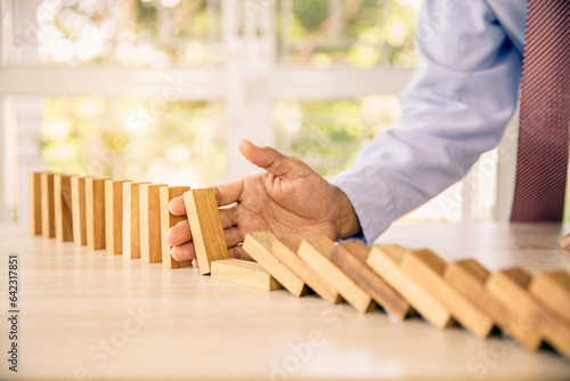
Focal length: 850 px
**Question:** Please estimate the real-world length of the wooden block at pixel x=488, y=304, taking its longest visible dimension.
(A) 5 cm
(B) 7 cm
**Answer:** B

**Question:** I'd like the distance from the camera to the wooden block at pixel x=488, y=304.
(A) 32 cm
(B) 51 cm
(C) 21 cm
**Answer:** B

